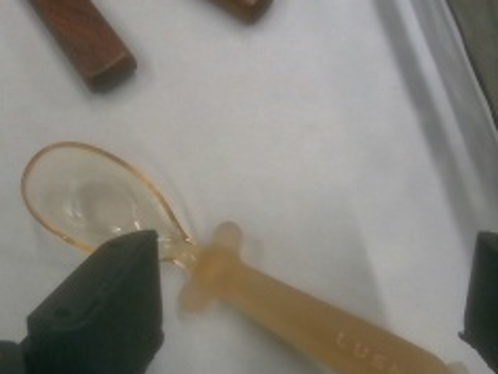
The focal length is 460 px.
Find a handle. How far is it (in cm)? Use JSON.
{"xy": [102, 60], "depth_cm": 13.3}
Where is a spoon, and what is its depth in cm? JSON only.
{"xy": [93, 199], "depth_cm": 13.7}
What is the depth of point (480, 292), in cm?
9.2
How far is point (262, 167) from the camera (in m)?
0.143
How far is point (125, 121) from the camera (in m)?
0.141
